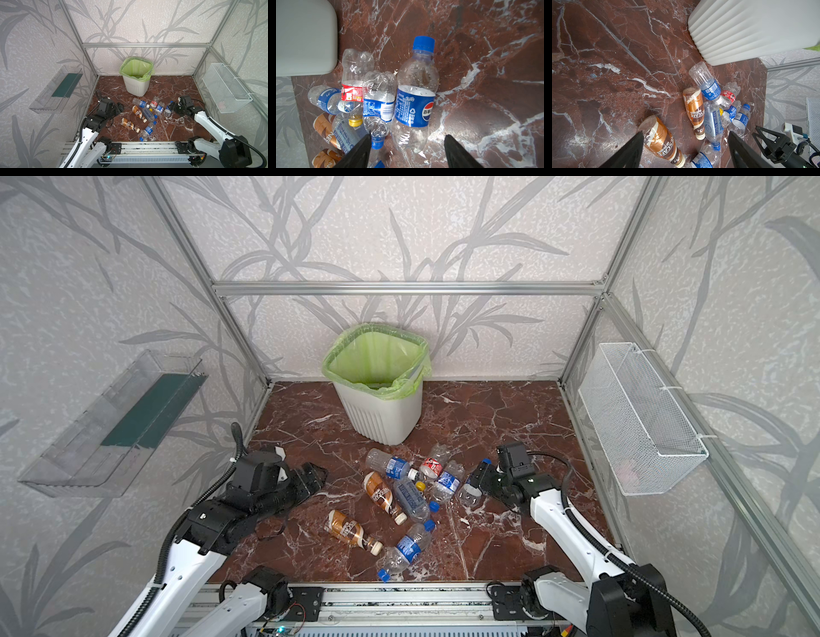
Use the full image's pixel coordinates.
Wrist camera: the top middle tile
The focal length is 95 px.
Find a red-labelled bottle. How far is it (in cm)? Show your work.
Pixel: (354, 86)
Edges: (349, 124), (359, 51)
Size in the image = √((359 - 349)² + (124 - 51)²) = 74 px
Real size ≈ 15.4 cm
Depth = focal length × real size / size in the image = 95 × 15.4 / 74 = 19.8 cm
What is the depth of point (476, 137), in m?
0.140
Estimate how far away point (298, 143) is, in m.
0.556
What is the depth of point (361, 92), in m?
0.194
